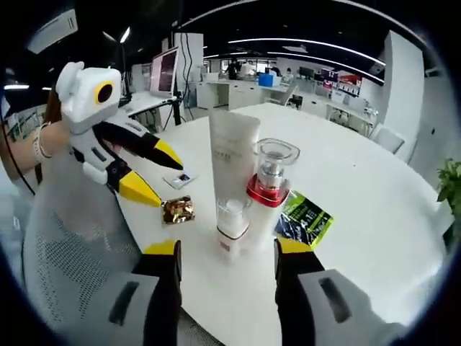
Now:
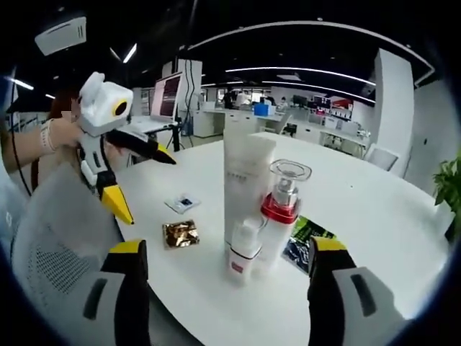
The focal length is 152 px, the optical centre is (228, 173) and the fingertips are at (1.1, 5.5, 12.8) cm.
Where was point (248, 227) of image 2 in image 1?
[230, 209]
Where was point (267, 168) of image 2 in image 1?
[251, 148]
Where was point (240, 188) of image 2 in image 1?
[226, 167]
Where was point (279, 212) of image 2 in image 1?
[264, 195]
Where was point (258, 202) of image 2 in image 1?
[243, 182]
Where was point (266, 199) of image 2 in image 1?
[251, 180]
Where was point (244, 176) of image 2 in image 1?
[229, 155]
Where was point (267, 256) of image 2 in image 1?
[255, 237]
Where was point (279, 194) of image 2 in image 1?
[263, 176]
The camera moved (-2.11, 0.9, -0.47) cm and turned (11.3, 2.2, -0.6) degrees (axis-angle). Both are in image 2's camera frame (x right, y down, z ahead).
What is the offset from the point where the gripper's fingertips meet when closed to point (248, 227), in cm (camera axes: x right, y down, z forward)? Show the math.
Match in image 1: (230, 209)
Lens distortion: small
Without the rotation = (230, 209) rotated by (-11.3, -2.2, 0.6) degrees = (224, 243)
Parallax in x = 224 - 248 = -24 px
Pixels from centre = 224 - 228 = -4 px
Depth = (focal length × move right - pixels from centre × move ahead) / parallax = (152 × (-2.11) - (-4) × (-0.47)) / (-24) = (-320.72 - 1.88) / (-24) = -322.6 / (-24) = 13.4 cm
Right of the camera ≈ 1.8 cm
Down from the camera ≈ 5.1 cm
From the fingertips = (right, down, depth) - fingertips = (1.8, 5.1, 13.4) - (1.1, 5.5, 12.8) = (0.7, -0.4, 0.6) cm
Is that point where the fingertips would close? maybe
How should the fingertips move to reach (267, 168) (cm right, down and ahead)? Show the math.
Match in image 1: (251, 148)
Lens distortion: small
Without the rotation = (251, 148) rotated by (-11.3, -2.2, 0.6) degrees = (245, 178)
Parallax in x = 245 - 267 = -22 px
Pixels from centre = 245 - 228 = 17 px
Depth = (focal length × move right - pixels from centre × move ahead) / parallax = (152 × (-2.11) - 17 × (-0.47)) / (-22) = (-320.72 - (-7.99)) / (-22) = -312.73 / (-22) = 14.2 cm
Right of the camera = (x - centre x) × depth / focal length = (267 - 228) × 14.2 / 152 = 3.6 cm
Down from the camera = (y - centre y) × depth / focal length = (168 - 173) × 14.2 / 152 = -0.5 cm
From the fingertips = (right, down, depth) - fingertips = (3.6, -0.5, 14.2) - (1.1, 5.5, 12.8) = (2.5, -6.0, 1.4) cm
Is that point where the fingertips would close? no
